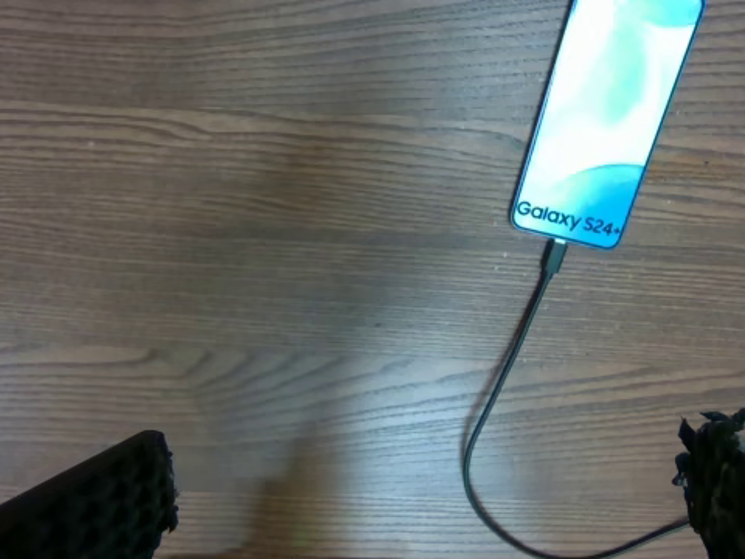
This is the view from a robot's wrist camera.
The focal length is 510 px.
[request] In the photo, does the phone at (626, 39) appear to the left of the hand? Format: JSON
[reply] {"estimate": false}
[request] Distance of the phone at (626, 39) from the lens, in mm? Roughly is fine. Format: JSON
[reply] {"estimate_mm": 295}
